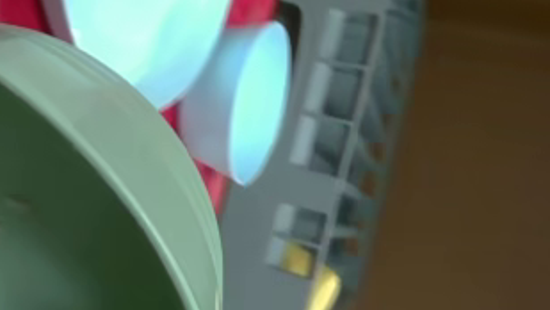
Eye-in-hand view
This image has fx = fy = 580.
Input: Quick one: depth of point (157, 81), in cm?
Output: Around 33.5 cm.
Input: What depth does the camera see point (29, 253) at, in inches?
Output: It's roughly 5.6 in from the lens.
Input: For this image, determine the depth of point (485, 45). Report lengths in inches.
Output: It's about 42.1 in away.
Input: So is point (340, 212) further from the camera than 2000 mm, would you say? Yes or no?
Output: no
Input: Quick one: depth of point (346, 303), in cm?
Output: Maybe 89.6 cm.
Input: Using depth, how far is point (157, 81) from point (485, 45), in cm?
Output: That's roughly 86.9 cm.
